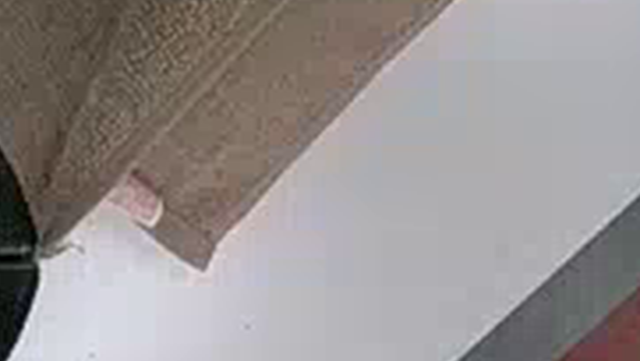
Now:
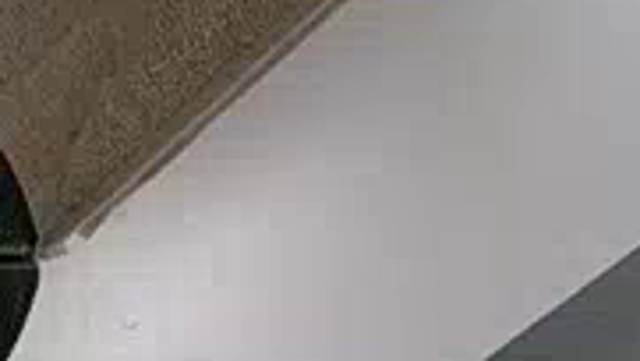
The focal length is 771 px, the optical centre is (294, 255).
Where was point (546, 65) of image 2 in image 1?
[552, 96]
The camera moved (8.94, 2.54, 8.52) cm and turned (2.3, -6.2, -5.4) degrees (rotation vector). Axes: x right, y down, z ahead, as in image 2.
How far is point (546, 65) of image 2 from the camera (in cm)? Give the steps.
In image 1: (552, 96)
Lens distortion: small
Without the rotation = (552, 96) rotated by (-2.3, 6.2, 5.4) degrees = (660, 152)
Shift in x = 660 - 546 = 114 px
Pixels from centre = 660 - 294 = 366 px
Depth = (focal length * move right - pixels from centre * move ahead) / shift = (771 * 8.94 - 366 * 8.52) / 114 = (6892.74 - 3118.32) / 114 = 3774.42 / 114 = 33.1 cm
